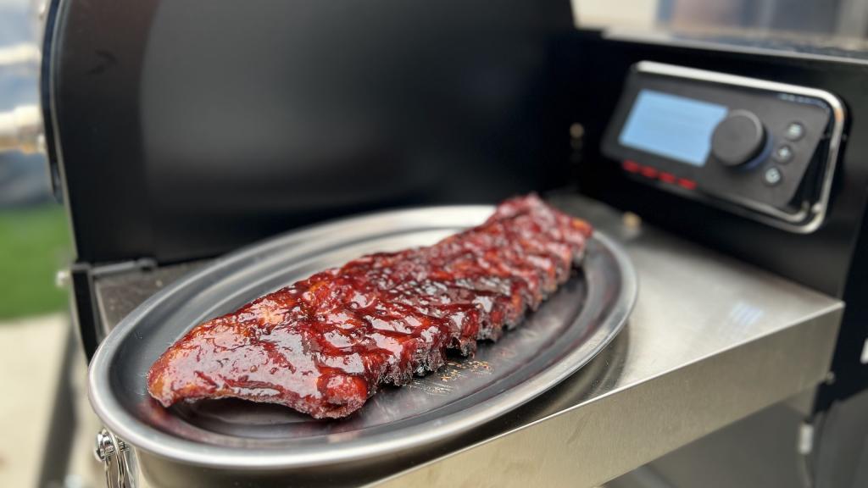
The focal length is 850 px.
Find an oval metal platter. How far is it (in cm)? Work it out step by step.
Pixel: (392, 406)
Edge pixels: (88, 392), (631, 306)
Size in the image = sqrt((631 - 88)**2 + (392 - 306)**2) = 550 px
Actual size ~ 38.8 cm
Depth = focal length * actual size / size in the image = 850 * 38.8 / 550 = 60.0 cm
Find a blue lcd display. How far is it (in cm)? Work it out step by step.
Pixel: (672, 126)
Edge pixels: (625, 124), (714, 130)
Size in the image = sqrt((714 - 625)**2 + (130 - 124)**2) = 89 px
Actual size ~ 8.4 cm
Depth = focal length * actual size / size in the image = 850 * 8.4 / 89 = 80.2 cm
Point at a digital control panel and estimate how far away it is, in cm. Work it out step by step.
Pixel: (729, 141)
Edge pixels: (614, 112), (833, 169)
Size in the image = sqrt((833 - 614)**2 + (169 - 112)**2) = 226 px
Actual size ~ 19.9 cm
Depth = focal length * actual size / size in the image = 850 * 19.9 / 226 = 74.8 cm
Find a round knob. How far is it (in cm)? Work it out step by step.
Pixel: (737, 138)
Edge pixels: (718, 160), (757, 116)
Size in the image = sqrt((757 - 718)**2 + (160 - 116)**2) = 59 px
Actual size ~ 5.0 cm
Depth = focal length * actual size / size in the image = 850 * 5.0 / 59 = 72.0 cm
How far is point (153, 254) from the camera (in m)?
0.761
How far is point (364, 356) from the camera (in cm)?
56.9
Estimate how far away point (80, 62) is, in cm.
68.3
